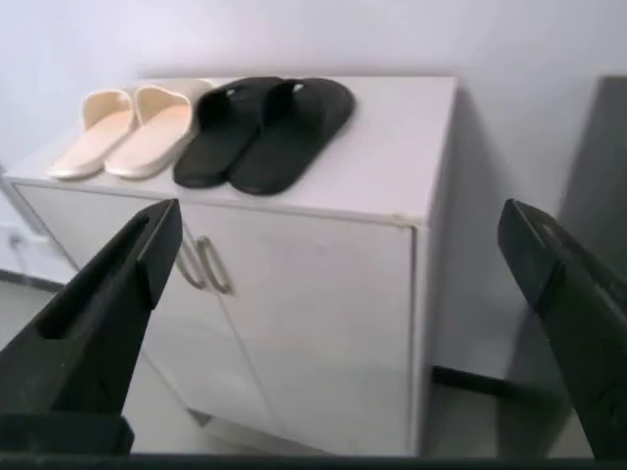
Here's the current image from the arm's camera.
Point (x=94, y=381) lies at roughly 7.7 centimetres from the camera.
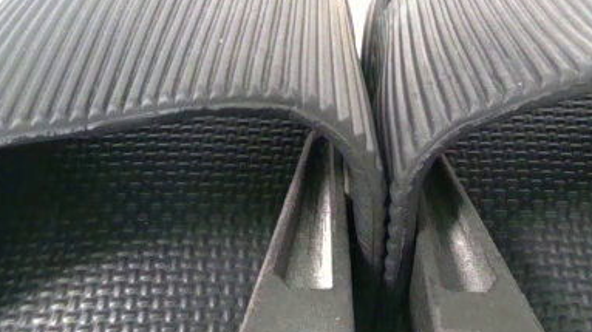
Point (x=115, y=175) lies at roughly 11.2 centimetres from the camera.
